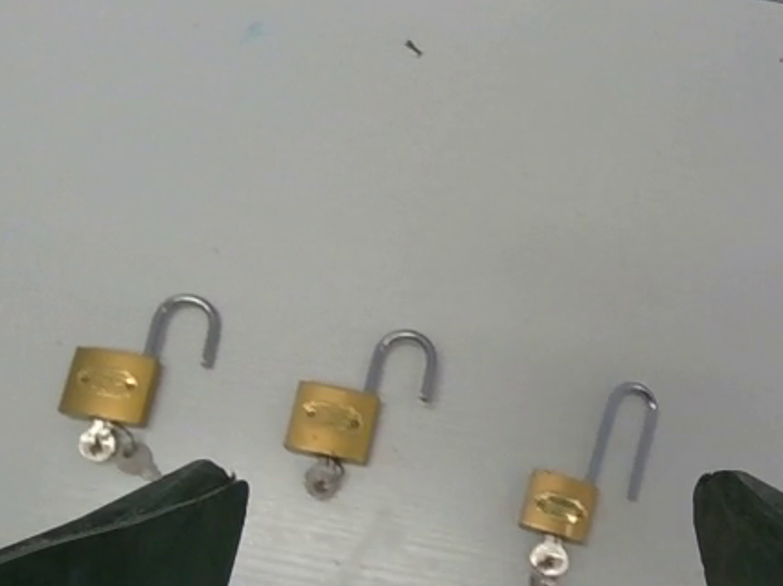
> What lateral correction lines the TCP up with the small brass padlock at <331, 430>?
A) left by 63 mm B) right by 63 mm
A)
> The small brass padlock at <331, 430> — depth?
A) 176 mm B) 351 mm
B)
